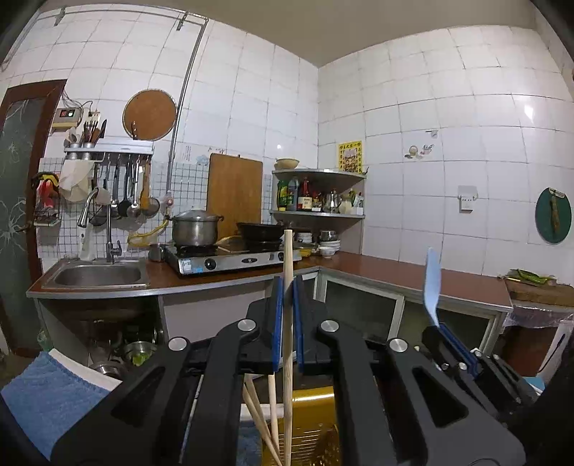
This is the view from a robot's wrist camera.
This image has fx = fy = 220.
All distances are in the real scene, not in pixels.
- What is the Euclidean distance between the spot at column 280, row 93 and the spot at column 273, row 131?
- Approximately 0.4 m.
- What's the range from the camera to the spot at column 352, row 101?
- About 1.7 m from the camera.
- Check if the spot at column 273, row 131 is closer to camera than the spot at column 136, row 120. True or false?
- false
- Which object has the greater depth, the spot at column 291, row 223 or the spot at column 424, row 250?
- I think the spot at column 291, row 223.
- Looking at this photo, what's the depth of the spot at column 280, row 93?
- Roughly 1.7 m.
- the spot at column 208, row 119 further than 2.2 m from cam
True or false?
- false
